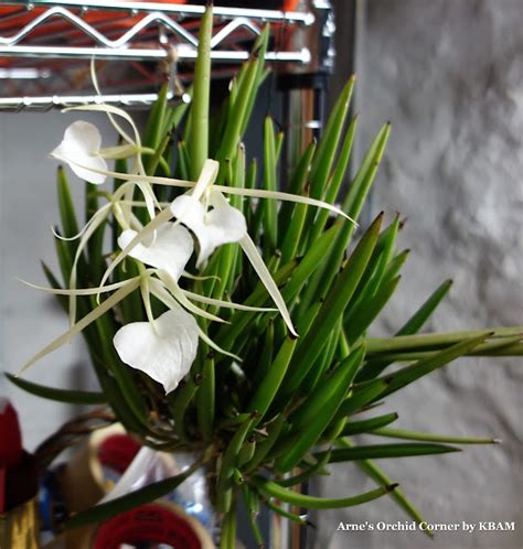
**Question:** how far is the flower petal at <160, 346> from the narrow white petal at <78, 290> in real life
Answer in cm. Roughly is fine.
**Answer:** 5

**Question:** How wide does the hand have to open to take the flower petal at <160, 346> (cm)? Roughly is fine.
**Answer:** 4

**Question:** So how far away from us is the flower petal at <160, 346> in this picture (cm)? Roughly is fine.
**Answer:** 51

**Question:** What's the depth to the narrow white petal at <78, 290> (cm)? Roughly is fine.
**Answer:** 53

